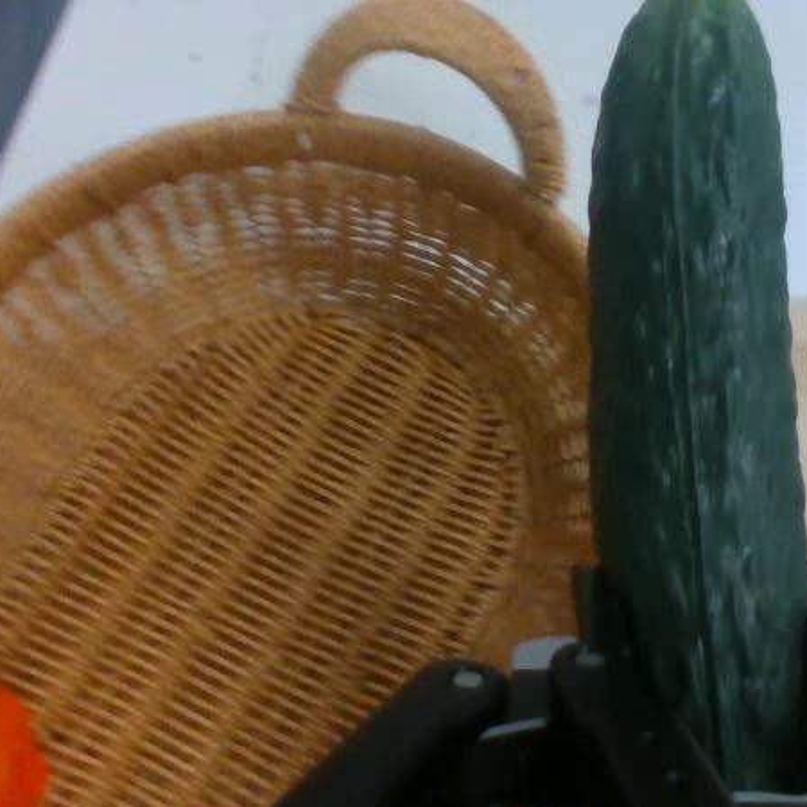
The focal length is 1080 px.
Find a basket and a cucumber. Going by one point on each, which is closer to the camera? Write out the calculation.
Basket: pixel (264, 359), depth ≈ 43.5 cm
Cucumber: pixel (694, 467), depth ≈ 14.9 cm
Depths: 14.9 < 43.5
Closer: cucumber
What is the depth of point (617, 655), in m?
0.136
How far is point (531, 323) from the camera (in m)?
0.412
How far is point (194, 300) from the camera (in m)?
0.435
